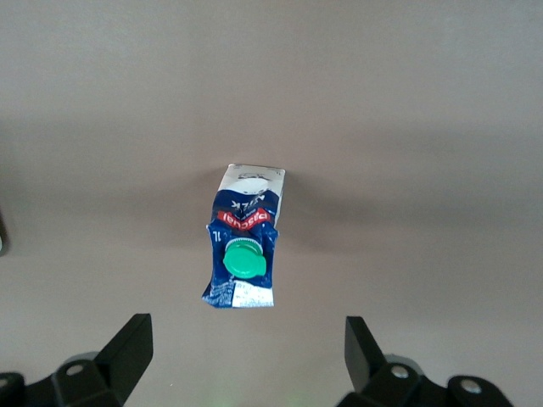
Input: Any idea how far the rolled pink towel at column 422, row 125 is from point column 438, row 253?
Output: Not visible.
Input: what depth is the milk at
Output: Approximately 26.6 cm.
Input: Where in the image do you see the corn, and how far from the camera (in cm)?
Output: No corn visible.
